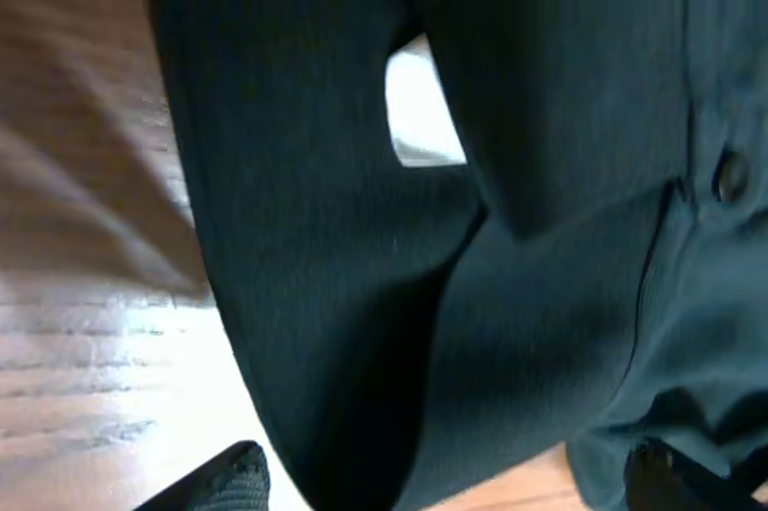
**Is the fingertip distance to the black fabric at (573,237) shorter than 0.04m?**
nope

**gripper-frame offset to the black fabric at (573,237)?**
right 0.034m, up 0.023m, forward 0.058m

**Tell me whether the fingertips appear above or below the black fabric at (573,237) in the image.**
below

